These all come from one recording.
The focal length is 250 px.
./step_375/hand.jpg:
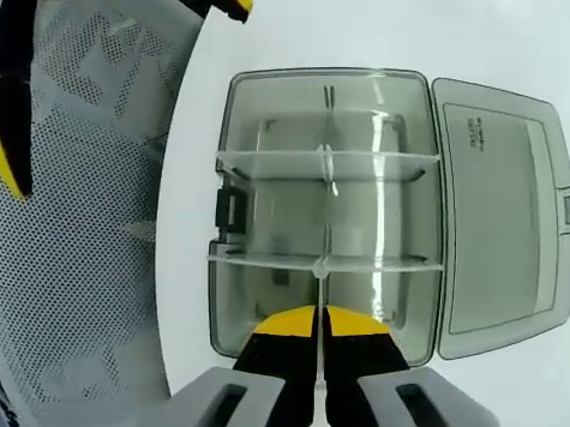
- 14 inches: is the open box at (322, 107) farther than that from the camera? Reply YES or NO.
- NO
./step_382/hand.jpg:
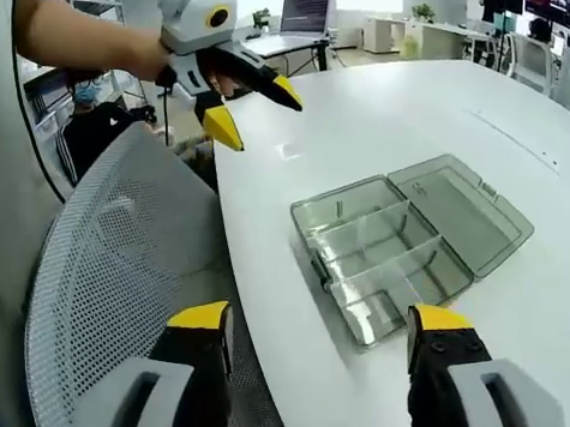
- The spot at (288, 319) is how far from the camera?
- The photo places the spot at (288, 319) at a depth of 8.9 inches.
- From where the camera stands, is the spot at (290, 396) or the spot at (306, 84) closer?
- Weighing the spot at (290, 396) against the spot at (306, 84) for camera distance, the nearer is the spot at (290, 396).
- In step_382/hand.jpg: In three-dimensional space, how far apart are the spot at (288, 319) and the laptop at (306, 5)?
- As the crow flies, the spot at (288, 319) to the laptop at (306, 5) is 40.0 inches.
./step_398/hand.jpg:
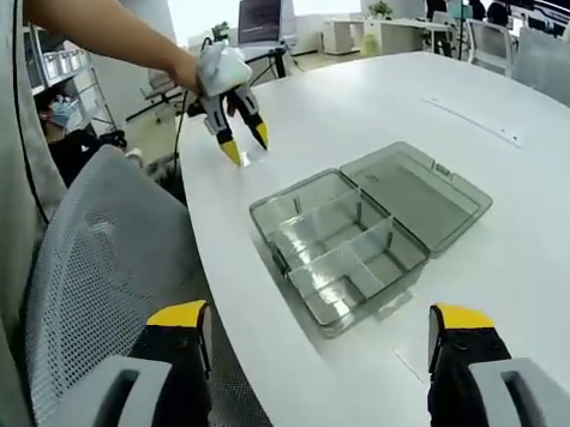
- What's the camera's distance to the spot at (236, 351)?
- The z-distance from the camera to the spot at (236, 351) is 8.5 inches.
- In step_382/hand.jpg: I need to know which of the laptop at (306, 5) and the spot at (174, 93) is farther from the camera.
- Of the two, the laptop at (306, 5) and the spot at (174, 93), the farther is the laptop at (306, 5).
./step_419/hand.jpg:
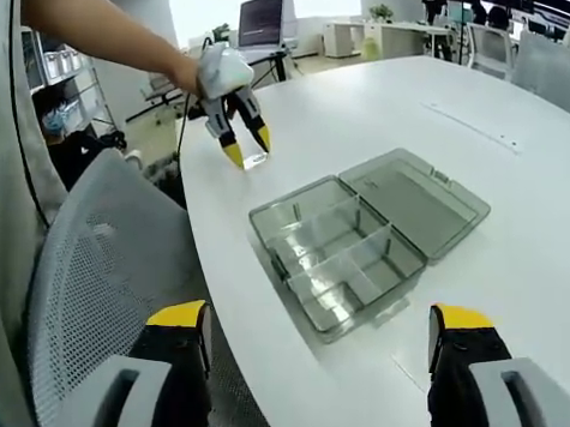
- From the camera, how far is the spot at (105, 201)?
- Seen from the camera, the spot at (105, 201) lies at a depth of 10.5 inches.
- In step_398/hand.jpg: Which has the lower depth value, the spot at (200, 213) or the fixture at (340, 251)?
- Looking at the spot at (200, 213) and the fixture at (340, 251), what sits nearer the lens is the fixture at (340, 251).
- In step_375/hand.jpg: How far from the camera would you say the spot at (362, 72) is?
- From where the picture was taken, the spot at (362, 72) is about 4.8 inches away.
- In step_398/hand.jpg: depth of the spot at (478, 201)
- From the look of it, the spot at (478, 201) is 9.1 inches from the camera.
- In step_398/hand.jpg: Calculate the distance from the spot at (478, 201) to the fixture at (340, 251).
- The actual distance between the spot at (478, 201) and the fixture at (340, 251) is close to 7.1 inches.
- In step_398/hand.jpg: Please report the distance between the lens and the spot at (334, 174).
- The photo places the spot at (334, 174) at a depth of 11.8 inches.
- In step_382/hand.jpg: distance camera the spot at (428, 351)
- The range from the camera to the spot at (428, 351) is 2.6 inches.
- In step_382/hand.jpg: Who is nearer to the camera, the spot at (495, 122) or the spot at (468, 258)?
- The spot at (495, 122) and the spot at (468, 258) differ in depth, and the closer of them is the spot at (468, 258).
